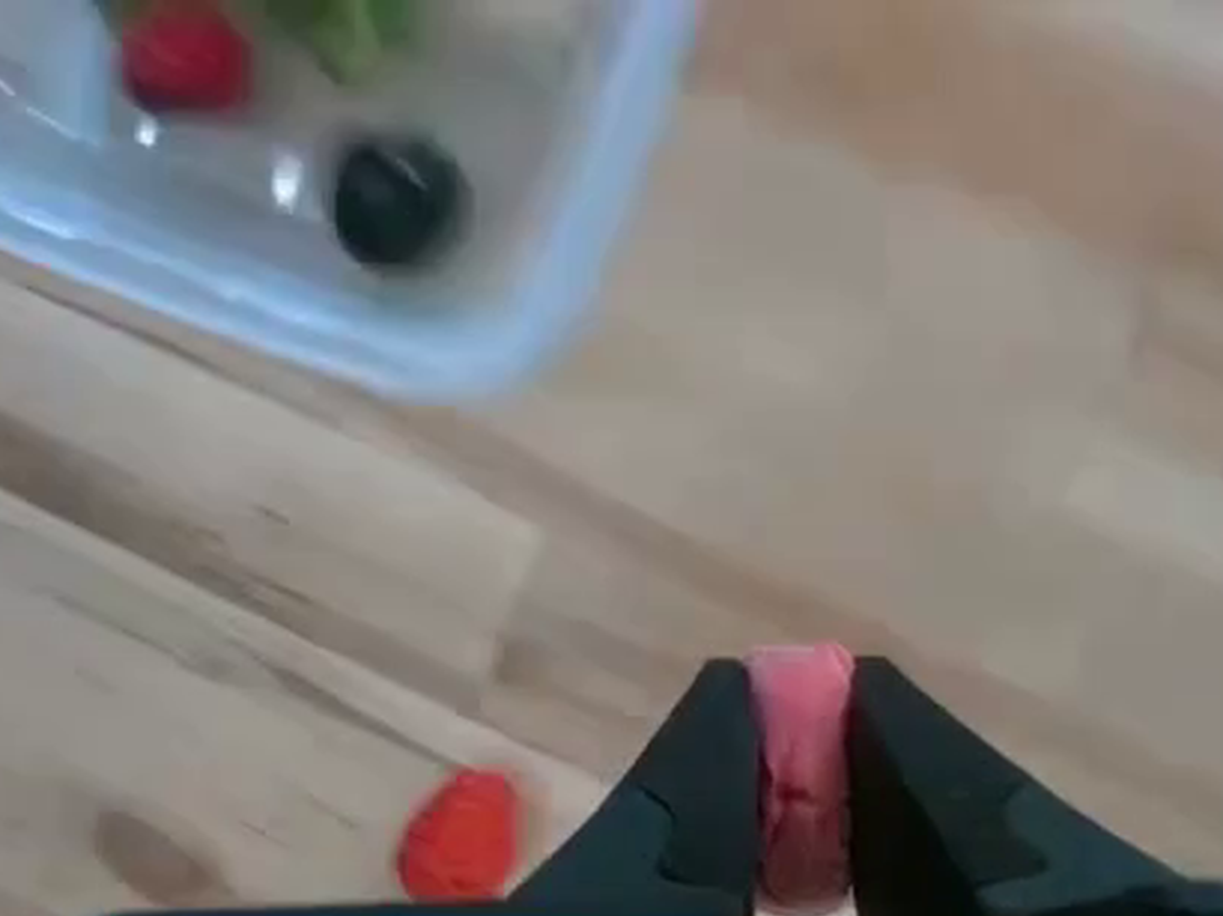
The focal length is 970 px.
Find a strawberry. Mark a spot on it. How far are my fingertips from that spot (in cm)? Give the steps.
Where the fingertips would meet: pixel (807, 704), depth ≈ 10.9 cm
Strawberry: pixel (180, 43), depth ≈ 18.0 cm
Forward = object depth - fingertip depth = 18.0 - 10.9 = 7.1 cm
Right of the fingertips ≈ -11.1 cm
Down from the fingertips ≈ -11.2 cm
Total distance = √(forward² + right² + down²) = √(7.1² + (-11.1)² + (-11.2)²) = 17.3 cm
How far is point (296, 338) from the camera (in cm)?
19.9
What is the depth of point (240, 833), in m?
0.215
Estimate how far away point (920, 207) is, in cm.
17.8
